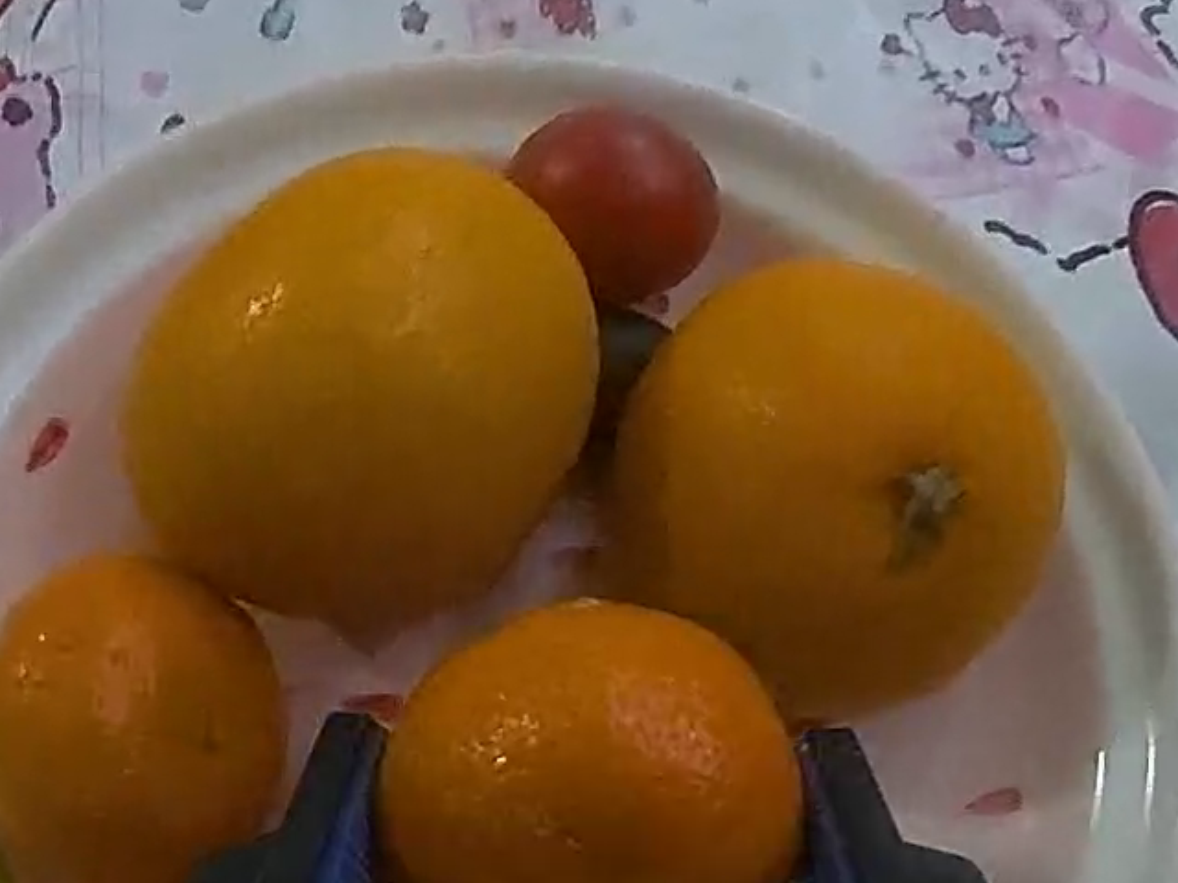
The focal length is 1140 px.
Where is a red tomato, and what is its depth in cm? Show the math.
Position in the image: (624, 186)
Opposite edges: (567, 112), (685, 278)
Apparent size = sqrt((685 - 567)^2 + (278 - 112)^2) = 204 px
True size ≈ 3.1 cm
Distance from the camera = focal length * true size / apparent size = 1140 * 3.1 / 204 = 17.3 cm
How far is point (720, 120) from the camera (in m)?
0.18
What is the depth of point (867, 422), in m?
0.13
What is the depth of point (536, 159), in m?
0.16
